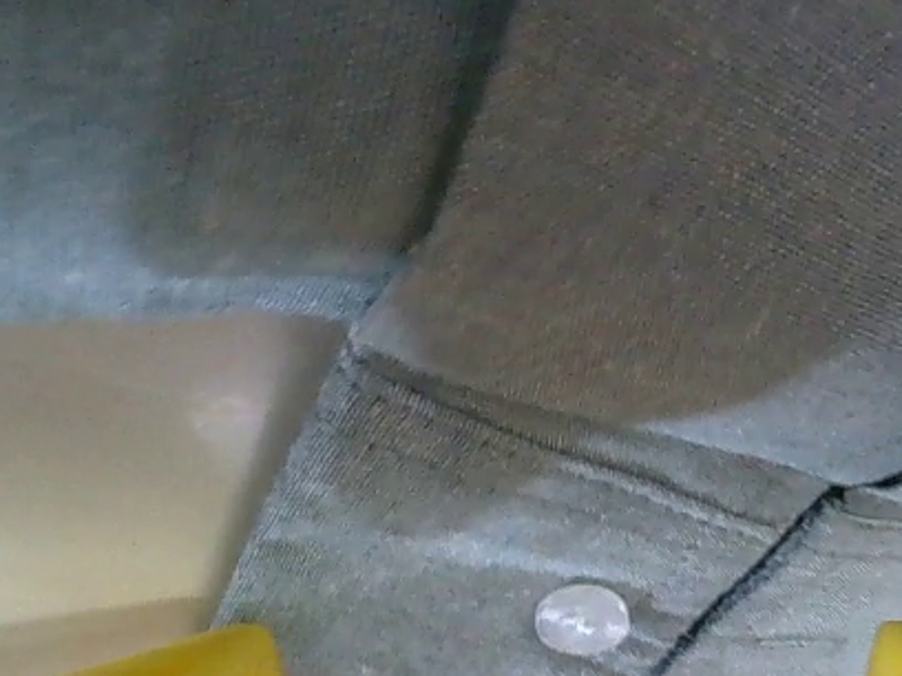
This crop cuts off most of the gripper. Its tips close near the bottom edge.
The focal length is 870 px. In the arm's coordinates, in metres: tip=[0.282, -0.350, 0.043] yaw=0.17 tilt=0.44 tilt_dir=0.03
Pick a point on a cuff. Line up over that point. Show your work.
Cuff: pixel (514, 568)
Spot straight below the gripper: (527, 592)
Error right in the picture: about -0.001 m
Error up in the picture: about 0.004 m
Picture right, in the arm's axes = (cos(yaw), sin(yaw)) = (cos(0.17), sin(0.17)) = (0.986, 0.169)
Picture up, in the arm's axes = (-sin(yaw), cos(yaw)) = (-0.169, 0.986)
Move = error right * picture right + error up * picture up = -0.001 * (0.986, 0.169) + 0.004 * (-0.169, 0.986) = (-0.002, 0.004) m
Target = tip + move = (0.282, -0.350) + (-0.002, 0.004) = (0.280, -0.346) m
Length of the move = sqrt((-0.002)^2 + 0.004^2) = 0.004 m
Lined up to begin with (within 0.02 m)? 0.004 < 0.02, so yes
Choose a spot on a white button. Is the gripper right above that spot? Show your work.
White button: pixel (584, 621)
Spot straight below the gripper: (527, 592)
Error right in the picture: about 0.008 m
Error up in the picture: about -0.008 m
Picture right, in the arm's axes = (cos(yaw), sin(yaw)) = (cos(0.17), sin(0.17)) = (0.986, 0.169)
Picture up, in the arm's axes = (-sin(yaw), cos(yaw)) = (-0.169, 0.986)
Move = error right * picture right + error up * picture up = 0.008 * (0.986, 0.169) + (-0.008) * (-0.169, 0.986) = (0.009, -0.007) m
Target = tip + move = (0.282, -0.350) + (0.009, -0.007) = (0.291, -0.357) m
Length of the move = sqrt(0.009^2 + (-0.007)^2) = 0.011 m
Lined up (within 0.02 m)? 0.011 < 0.02, so yes
